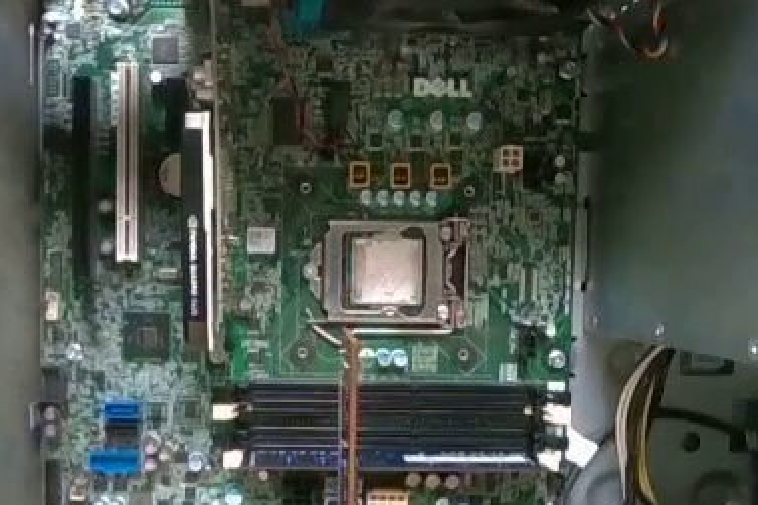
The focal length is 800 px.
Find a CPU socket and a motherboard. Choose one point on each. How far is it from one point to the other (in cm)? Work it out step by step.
CPU socket: at (395, 276), depth ~ 36.4 cm
Motherboard: at (266, 200), depth ~ 36.7 cm
Gap in the image plane ~ 6.9 cm
Depth gap = 36.7 - 36.4 = 0.3 cm
Straight-line distance = sqrt(gap in the image plane**2 + depth gap**2) = sqrt(6.9**2 + 0.3**2) = 6.9 cm
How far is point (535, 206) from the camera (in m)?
0.368
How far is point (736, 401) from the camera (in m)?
0.385
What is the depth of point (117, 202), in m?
0.353
